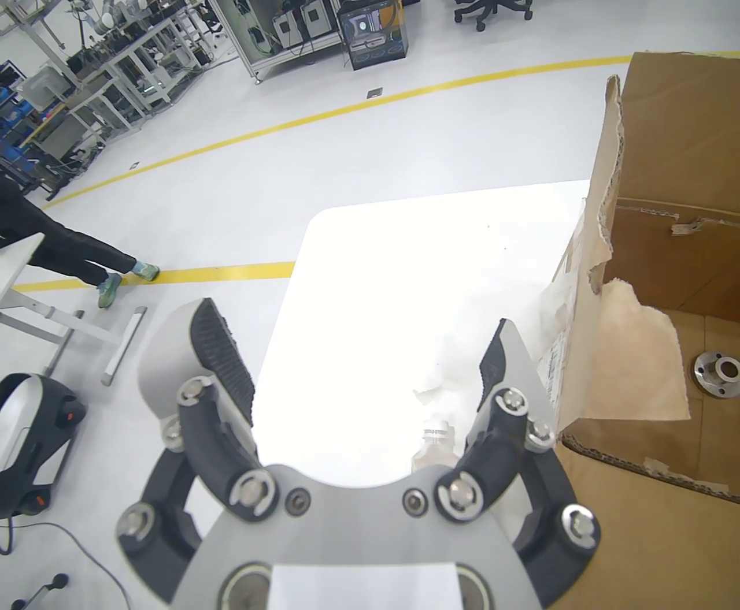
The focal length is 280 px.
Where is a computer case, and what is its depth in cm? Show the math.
Pixel: (370, 26)
Edges: (343, 40), (404, 24)
Size in pixels = √((404 - 343)² + (40 - 24)²) = 63 px
Physical size ≈ 50.0 cm
Distance from the camera = focal length · physical size / size in pixels = 280 · 50.0 / 63 = 222.2 cm
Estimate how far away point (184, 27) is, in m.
3.551
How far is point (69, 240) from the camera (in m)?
1.414
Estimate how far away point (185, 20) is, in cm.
389.4
